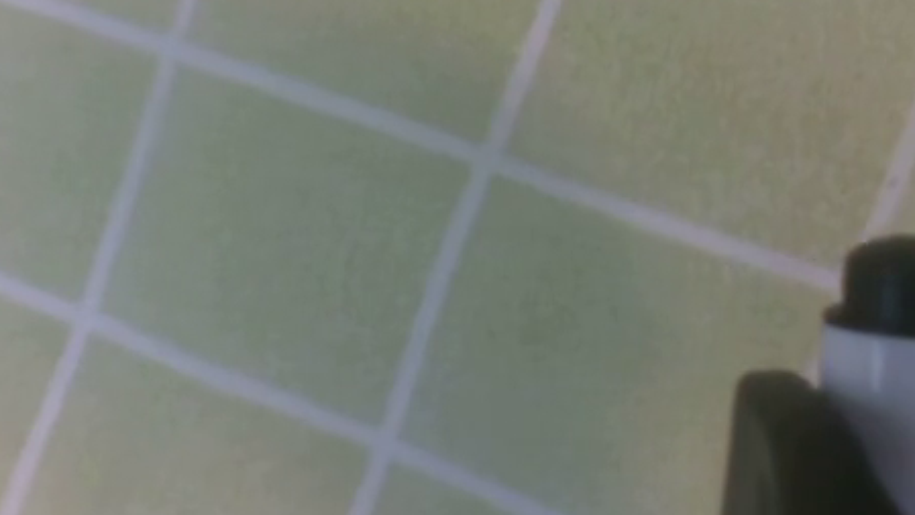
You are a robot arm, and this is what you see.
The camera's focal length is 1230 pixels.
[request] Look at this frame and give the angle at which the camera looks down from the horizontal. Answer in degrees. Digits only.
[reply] 76
